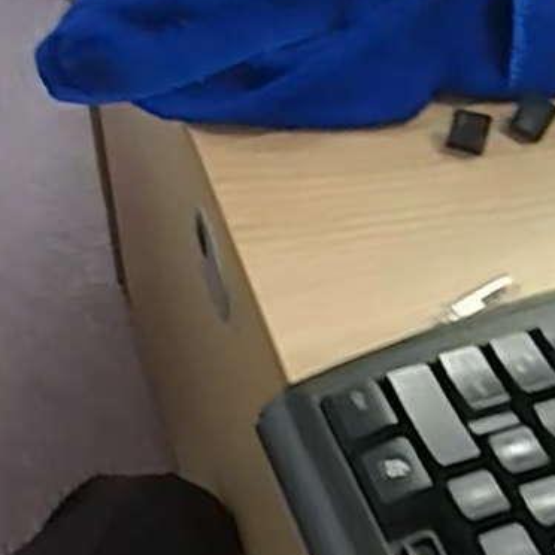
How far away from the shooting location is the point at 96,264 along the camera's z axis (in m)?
1.38

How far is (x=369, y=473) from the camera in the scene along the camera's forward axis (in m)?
0.30

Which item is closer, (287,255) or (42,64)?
(287,255)

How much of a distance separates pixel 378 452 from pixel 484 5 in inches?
8.96

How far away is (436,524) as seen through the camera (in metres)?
0.30

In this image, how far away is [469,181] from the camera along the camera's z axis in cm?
42.4

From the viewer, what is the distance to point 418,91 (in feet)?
1.46

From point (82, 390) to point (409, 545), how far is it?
38.82 inches

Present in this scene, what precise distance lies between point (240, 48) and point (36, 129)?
1.16 meters

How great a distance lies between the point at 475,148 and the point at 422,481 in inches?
7.25

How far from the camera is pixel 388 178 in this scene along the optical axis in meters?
0.42

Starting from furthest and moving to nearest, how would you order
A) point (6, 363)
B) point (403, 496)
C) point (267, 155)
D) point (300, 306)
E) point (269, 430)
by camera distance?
point (6, 363) > point (267, 155) > point (300, 306) > point (269, 430) > point (403, 496)

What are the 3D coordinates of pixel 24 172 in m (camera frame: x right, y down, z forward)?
(-0.382, -0.159, 1.505)

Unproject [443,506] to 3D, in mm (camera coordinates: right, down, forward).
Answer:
(50, 68, 298)

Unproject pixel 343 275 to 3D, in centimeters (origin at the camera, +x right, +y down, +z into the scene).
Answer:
(2.6, -0.1, 38.9)

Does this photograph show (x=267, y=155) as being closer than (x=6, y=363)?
Yes

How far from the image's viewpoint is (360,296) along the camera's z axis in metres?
0.38

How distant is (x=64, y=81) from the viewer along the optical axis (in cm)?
45.5

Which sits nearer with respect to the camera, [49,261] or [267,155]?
[267,155]

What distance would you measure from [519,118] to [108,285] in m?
0.98

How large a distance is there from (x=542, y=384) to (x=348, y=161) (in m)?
0.15

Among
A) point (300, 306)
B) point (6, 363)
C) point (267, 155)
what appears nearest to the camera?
point (300, 306)

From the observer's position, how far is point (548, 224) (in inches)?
15.89
